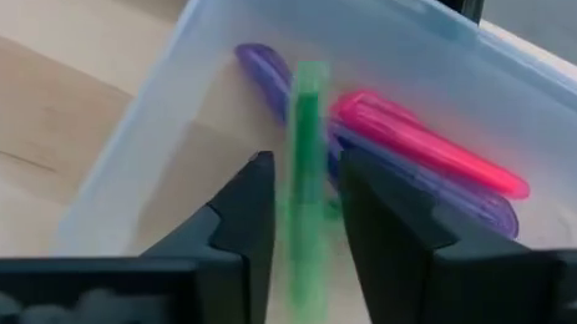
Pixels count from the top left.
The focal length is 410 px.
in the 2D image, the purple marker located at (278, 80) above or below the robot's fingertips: above
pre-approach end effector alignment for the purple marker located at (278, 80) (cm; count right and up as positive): [-1, 1]
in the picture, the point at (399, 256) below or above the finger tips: below
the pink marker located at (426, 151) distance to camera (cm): 15
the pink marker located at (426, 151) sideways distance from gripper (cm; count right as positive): 5
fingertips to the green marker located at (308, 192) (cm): 4
